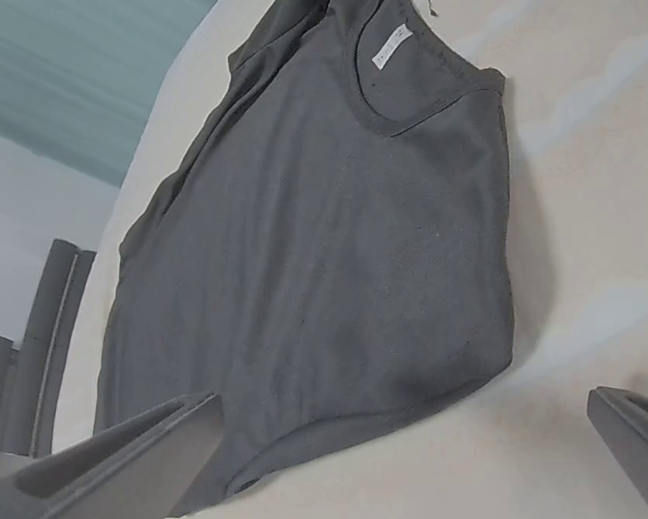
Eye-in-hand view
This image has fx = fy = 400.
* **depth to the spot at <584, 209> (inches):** 5
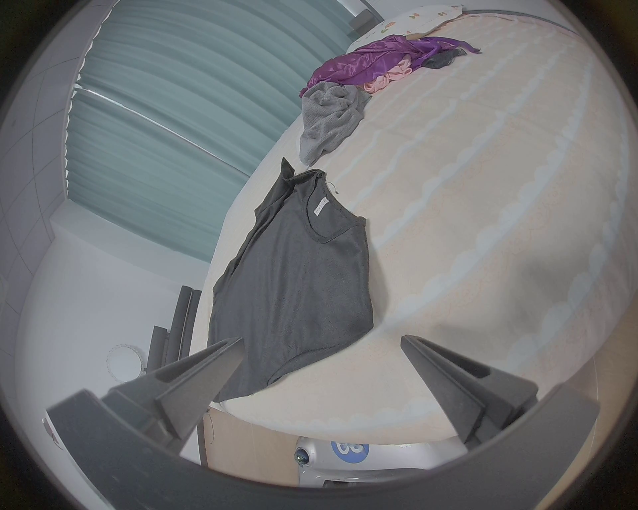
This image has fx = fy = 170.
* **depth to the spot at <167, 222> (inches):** 67
